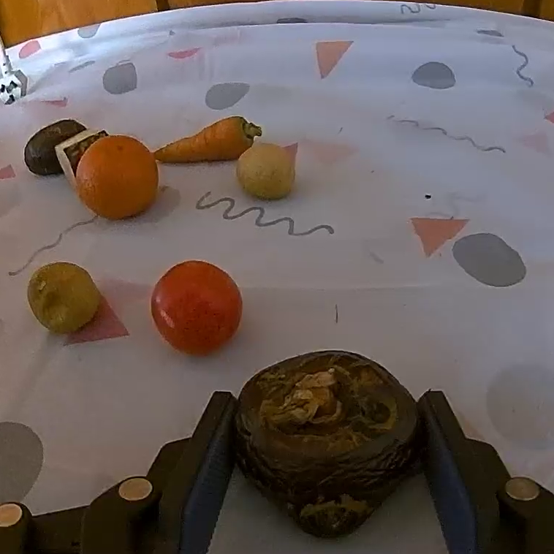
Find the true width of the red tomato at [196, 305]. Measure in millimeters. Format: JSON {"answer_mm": 29}
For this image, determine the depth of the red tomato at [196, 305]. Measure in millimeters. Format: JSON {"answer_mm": 128}
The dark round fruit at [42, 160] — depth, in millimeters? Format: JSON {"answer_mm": 213}
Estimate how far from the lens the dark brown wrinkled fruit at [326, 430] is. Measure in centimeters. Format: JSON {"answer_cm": 9.6}
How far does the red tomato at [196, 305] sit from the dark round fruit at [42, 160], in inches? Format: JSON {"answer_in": 6.6}
